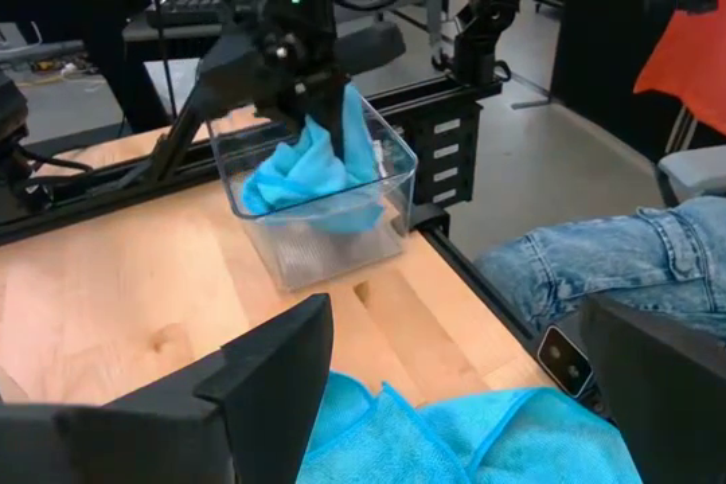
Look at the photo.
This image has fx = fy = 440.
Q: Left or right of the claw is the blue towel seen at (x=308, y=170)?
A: left
